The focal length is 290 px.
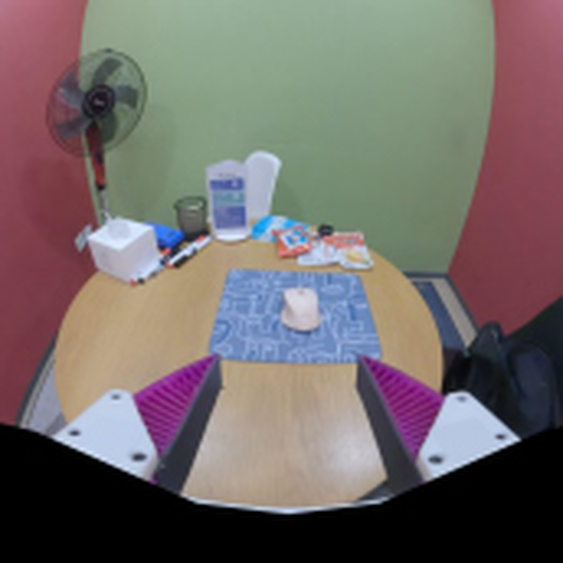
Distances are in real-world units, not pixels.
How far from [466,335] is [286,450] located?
156.2 centimetres

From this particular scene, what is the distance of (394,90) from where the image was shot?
1.12m

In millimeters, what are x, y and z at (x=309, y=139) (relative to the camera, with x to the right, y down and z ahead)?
(138, -712, 1311)

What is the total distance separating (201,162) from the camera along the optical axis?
138.1cm

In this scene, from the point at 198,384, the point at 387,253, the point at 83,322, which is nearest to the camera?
the point at 198,384

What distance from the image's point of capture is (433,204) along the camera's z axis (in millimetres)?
1514

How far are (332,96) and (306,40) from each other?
322 mm

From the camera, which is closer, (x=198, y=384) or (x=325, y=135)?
(x=198, y=384)

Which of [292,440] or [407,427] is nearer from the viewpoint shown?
[407,427]

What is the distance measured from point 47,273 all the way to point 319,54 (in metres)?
1.78

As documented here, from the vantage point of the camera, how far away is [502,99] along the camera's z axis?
3.154 ft

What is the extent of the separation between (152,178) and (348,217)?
3.774ft

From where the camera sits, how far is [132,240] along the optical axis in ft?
1.87

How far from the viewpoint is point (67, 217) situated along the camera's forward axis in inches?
49.71

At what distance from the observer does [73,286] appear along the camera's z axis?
4.575 feet

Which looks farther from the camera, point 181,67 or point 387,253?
point 387,253

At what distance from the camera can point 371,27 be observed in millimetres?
911

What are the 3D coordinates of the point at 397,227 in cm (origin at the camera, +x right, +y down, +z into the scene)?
(70.4, -31.8, 161.7)

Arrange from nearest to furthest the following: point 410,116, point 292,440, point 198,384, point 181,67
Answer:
point 198,384 < point 292,440 < point 181,67 < point 410,116

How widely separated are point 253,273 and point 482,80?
166.2cm

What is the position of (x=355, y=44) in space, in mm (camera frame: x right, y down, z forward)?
(351, -1125, 982)

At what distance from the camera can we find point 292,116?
1237mm

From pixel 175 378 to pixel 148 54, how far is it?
1.59 meters
